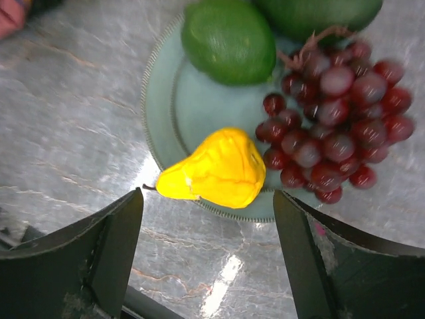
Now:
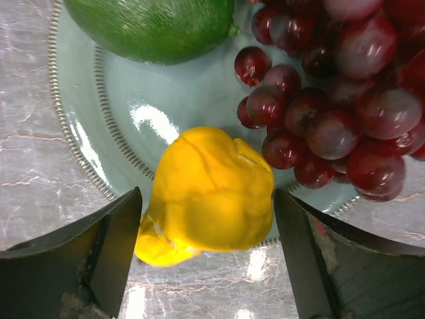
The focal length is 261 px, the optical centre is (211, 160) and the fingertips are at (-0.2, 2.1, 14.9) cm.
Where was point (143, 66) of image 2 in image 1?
[210, 82]
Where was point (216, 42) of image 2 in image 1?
[258, 82]
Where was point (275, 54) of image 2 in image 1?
[290, 101]
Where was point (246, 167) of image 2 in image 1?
[252, 162]
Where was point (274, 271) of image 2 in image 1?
[245, 248]
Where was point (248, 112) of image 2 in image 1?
[263, 129]
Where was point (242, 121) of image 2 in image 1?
[257, 135]
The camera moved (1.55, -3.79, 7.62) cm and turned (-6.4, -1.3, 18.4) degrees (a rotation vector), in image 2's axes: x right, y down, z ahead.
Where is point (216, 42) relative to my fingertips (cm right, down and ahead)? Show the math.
In image 1: (258, 82)
Lens distortion: small
With the camera's turn undone = (258, 82) rotated by (6.4, 1.3, -18.4) degrees = (233, 37)
Disparity in x = 233 - 216 = 17 px
Pixels from centre = 233 - 211 = 22 px
Depth = (focal length · move right - pixels from centre · move ahead) / disparity = (261 · 1.55 - 22 · 7.62) / 17 = (404.55 - 167.64) / 17 = 236.91 / 17 = 13.9 cm
Right of the camera = (x - centre x) · depth / focal length = (216 - 211) · 13.9 / 261 = 0.3 cm
Down from the camera = (y - centre y) · depth / focal length = (42 - 160) · 13.9 / 261 = -6.3 cm
From the fingertips = (right, down, depth) - fingertips = (0.3, -6.3, 13.9) - (-0.2, 2.1, 14.9) = (0.5, -8.4, -1.0) cm
Between the fingers? no
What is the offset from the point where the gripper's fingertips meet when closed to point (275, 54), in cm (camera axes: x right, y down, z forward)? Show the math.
In image 1: (290, 101)
Lens distortion: small
With the camera's turn undone = (290, 101) rotated by (6.4, 1.3, -18.4) degrees = (271, 45)
Disparity in y = 45 - 54 = -9 px, too small to triangulate
Depth ≈ 15.7 cm
Right of the camera = (x - centre x) · depth / focal length = (275 - 211) · 15.7 / 261 = 3.8 cm
Down from the camera = (y - centre y) · depth / focal length = (54 - 160) · 15.7 / 261 = -6.4 cm
From the fingertips = (right, down, depth) - fingertips = (3.8, -6.4, 15.7) - (-0.2, 2.1, 14.9) = (4.0, -8.5, 0.8) cm
Between the fingers? no
